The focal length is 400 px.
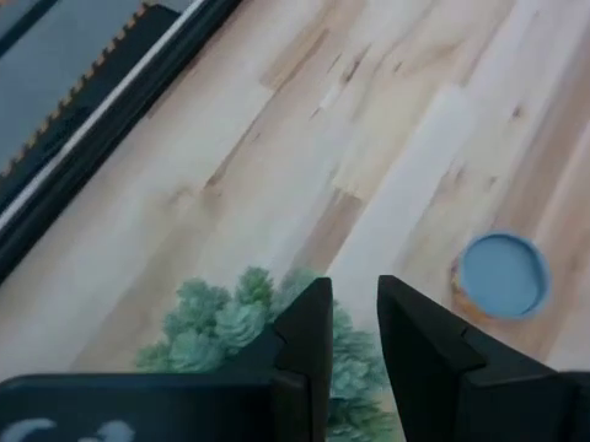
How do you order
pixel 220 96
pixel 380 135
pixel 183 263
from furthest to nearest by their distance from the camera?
pixel 220 96
pixel 380 135
pixel 183 263

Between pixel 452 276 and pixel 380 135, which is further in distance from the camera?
pixel 380 135

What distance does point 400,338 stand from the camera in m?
0.083

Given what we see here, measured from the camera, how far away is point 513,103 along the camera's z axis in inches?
14.12

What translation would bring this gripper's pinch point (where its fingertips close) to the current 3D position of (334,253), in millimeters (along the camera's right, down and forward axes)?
(17, 6, 217)

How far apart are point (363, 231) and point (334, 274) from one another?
1.71 inches

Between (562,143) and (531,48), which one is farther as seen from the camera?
(531,48)

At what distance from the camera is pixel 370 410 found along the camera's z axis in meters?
0.200

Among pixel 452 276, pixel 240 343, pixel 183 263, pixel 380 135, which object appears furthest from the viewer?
pixel 380 135

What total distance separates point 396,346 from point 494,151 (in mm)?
314

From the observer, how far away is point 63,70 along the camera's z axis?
157.2 cm

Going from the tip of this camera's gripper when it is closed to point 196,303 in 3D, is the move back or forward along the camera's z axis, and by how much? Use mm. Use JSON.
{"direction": "forward", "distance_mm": 108}

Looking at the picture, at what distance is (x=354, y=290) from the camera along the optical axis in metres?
0.314

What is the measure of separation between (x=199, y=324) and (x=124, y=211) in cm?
19.4

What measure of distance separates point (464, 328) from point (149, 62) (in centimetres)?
40.3

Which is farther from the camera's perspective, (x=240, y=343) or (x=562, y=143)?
(x=562, y=143)

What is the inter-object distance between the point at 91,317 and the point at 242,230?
0.139 meters

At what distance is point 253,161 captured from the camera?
0.362 m

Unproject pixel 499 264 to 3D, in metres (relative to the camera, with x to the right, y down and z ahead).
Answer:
(0.151, 0.032, 0.285)

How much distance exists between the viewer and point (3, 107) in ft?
5.061

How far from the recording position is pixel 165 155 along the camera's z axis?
37.3 cm

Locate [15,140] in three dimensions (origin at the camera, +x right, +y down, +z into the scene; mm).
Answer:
(-1006, -290, 1484)

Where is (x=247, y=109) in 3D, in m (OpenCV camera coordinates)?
(-0.044, -0.106, 0.383)

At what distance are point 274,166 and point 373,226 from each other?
103 millimetres

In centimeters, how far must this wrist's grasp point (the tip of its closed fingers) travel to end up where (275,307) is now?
10.2

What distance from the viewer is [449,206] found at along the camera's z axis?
331 millimetres

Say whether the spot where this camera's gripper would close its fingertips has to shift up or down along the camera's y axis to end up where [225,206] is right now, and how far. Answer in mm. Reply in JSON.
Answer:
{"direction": "up", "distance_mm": 33}
